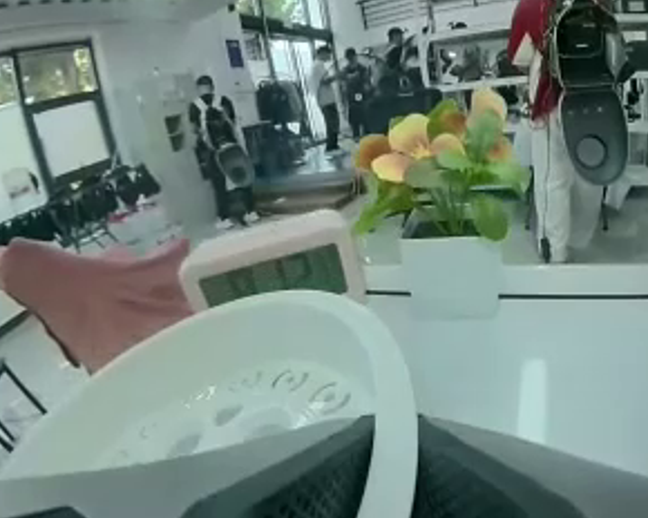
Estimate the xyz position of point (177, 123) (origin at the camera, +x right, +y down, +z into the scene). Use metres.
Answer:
(-1.770, -1.562, 3.807)

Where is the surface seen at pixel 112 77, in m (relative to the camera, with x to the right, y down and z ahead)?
(-2.440, -1.973, 3.341)

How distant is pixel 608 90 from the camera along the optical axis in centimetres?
104.1

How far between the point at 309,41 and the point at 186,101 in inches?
82.67

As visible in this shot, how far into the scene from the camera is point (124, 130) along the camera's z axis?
3.528 meters

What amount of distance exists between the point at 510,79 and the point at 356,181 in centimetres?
193.4

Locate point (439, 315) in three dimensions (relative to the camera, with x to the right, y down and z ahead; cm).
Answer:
(8.5, 4.3, 23.9)

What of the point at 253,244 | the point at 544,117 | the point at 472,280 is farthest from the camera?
the point at 544,117

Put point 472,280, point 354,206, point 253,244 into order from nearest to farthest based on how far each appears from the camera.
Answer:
point 472,280 < point 253,244 < point 354,206

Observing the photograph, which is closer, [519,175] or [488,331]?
[519,175]

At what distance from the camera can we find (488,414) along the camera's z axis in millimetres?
161

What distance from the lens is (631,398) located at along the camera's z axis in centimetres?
12.7

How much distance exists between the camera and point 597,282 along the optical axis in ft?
0.691

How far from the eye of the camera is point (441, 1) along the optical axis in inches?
95.80

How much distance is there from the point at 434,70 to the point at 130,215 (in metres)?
3.021

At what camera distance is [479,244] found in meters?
0.193

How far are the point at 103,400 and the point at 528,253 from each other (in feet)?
6.682

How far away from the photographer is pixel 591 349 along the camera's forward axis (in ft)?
0.543

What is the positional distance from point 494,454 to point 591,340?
0.161 metres

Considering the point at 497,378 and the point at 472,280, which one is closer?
the point at 497,378

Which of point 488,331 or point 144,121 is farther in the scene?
point 144,121

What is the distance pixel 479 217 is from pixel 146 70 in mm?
4582

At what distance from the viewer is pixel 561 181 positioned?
55.23 inches
